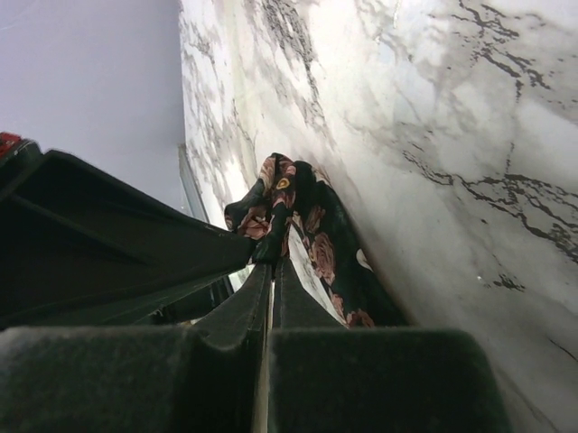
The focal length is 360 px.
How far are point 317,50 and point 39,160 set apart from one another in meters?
0.12

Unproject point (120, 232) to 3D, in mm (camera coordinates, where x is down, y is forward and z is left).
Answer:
(5, 125, 61)

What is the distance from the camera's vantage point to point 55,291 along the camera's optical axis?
4.24 inches

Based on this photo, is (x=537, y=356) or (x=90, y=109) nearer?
(x=537, y=356)

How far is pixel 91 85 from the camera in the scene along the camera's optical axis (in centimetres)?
51.5

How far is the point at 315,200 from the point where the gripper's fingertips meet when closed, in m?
0.04

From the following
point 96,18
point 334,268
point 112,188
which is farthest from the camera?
point 96,18

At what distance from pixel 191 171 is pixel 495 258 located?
1.731 ft

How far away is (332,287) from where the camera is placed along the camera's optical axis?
152 millimetres

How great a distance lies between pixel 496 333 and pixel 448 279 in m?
0.02

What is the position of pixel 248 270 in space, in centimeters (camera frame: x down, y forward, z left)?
(4.8, 32.7, 3.9)

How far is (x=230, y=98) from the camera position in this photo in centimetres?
28.4

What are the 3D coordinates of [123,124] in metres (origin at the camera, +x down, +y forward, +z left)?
(-0.152, 0.575, 0.274)

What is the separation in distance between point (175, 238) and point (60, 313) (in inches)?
1.67

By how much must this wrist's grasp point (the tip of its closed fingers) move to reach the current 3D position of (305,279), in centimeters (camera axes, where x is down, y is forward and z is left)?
(1.6, 5.7, -1.4)

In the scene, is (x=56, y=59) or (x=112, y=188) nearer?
(x=112, y=188)

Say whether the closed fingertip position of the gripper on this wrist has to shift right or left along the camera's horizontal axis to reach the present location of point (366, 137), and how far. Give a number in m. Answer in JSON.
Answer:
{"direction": "right", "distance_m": 0.034}

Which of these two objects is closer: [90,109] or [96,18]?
[96,18]

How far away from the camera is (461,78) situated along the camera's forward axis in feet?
0.29

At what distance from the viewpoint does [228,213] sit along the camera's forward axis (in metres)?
0.15

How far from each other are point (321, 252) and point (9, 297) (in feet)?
0.37

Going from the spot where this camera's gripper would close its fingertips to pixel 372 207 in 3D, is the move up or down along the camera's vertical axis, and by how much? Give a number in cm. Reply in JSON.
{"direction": "up", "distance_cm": 2.4}

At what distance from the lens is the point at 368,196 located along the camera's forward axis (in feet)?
0.44

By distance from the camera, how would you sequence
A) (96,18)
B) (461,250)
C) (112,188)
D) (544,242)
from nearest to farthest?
(544,242) < (461,250) < (112,188) < (96,18)

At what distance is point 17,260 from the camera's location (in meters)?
0.11

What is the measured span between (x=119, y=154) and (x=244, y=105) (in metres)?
0.44

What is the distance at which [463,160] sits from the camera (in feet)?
0.30
